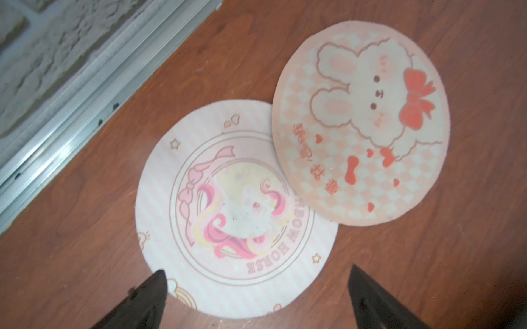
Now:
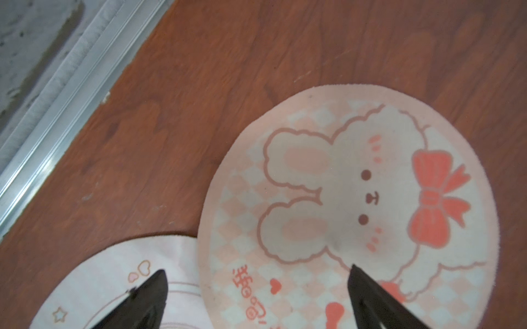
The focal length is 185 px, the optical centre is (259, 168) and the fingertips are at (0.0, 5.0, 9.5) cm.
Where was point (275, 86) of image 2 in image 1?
[326, 17]
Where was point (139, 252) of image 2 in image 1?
[232, 108]
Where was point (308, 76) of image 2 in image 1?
[346, 15]
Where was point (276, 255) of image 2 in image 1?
[320, 120]
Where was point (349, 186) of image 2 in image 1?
[366, 84]
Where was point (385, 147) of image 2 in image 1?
[388, 64]
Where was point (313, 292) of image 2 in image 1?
[341, 147]
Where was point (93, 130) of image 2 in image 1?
[208, 26]
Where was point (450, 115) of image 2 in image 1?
[426, 50]
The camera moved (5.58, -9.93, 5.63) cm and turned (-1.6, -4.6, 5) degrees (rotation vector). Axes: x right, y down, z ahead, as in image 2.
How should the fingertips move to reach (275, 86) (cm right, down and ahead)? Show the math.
Same point in image 1: (326, 17)
Lens distortion: small, but non-square pixels can throw off triangulation
Depth ≈ 11.0 cm
Right of the camera ≈ 0.9 cm
Down from the camera ≈ -4.6 cm
Offset = (right, down, depth) − fingertips = (0.9, -4.6, 11.0) − (0.0, 5.0, 9.5) = (0.9, -9.6, 1.5) cm
Is that point where the fingertips would close? no
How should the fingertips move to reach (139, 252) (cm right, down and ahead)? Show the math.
Same point in image 1: (232, 108)
Lens distortion: small
With the camera's turn undone = (232, 108) rotated by (1.6, 4.6, -5) degrees = (241, 105)
Disparity in y = 105 − 252 = -147 px
Pixels from centre = 105 − 168 = -63 px
Depth = (focal length × move down − pixels from centre × move ahead) / disparity = (185 × (-9.93) − (-63) × 5.63) / (-147) = (-1837.05 − (-354.69)) / (-147) = -1482.36 / (-147) = 10.1 cm
Right of the camera ≈ -6.6 cm
Down from the camera ≈ 4.3 cm
Offset = (right, down, depth) − fingertips = (-6.6, 4.3, 10.1) − (0.0, 5.0, 9.5) = (-6.6, -0.7, 0.6) cm
Is that point where the fingertips would close? no
